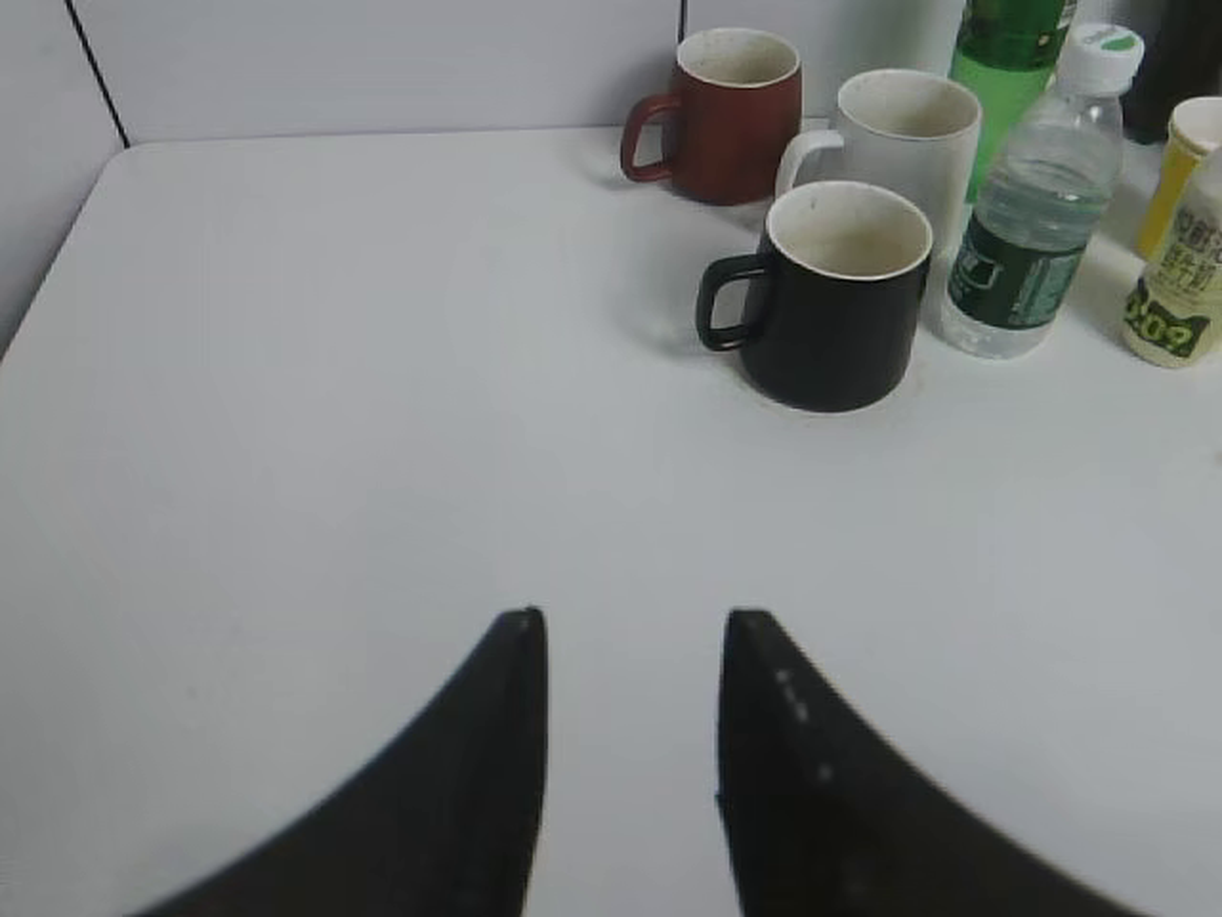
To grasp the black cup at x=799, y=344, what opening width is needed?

Just about 4.0 inches.

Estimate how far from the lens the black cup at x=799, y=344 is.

It's 18.1 inches away.

